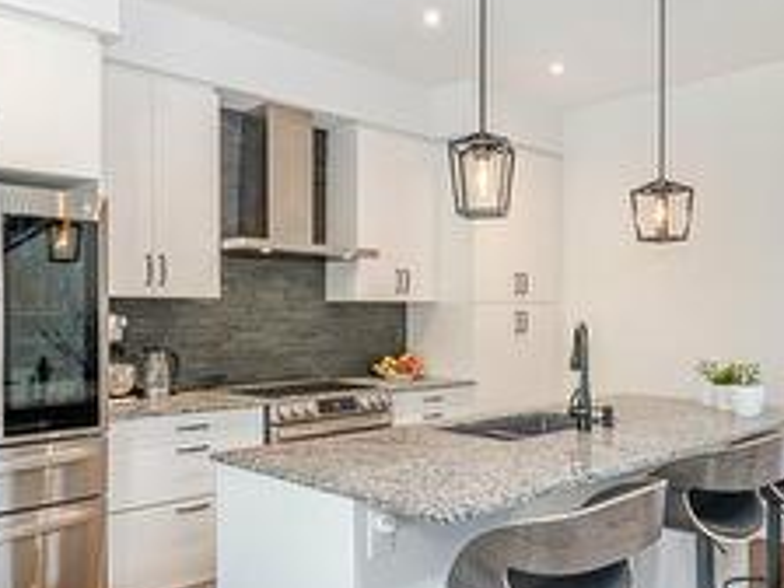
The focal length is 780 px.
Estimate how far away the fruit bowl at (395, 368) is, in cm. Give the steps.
Endpoints: (371, 366), (424, 366)
Real size: about 34.0 cm
Size in pixels = 424 - 371 = 53 px
Depth = focal length * real size / size in pixels = 780 * 34.0 / 53 = 500.4 cm
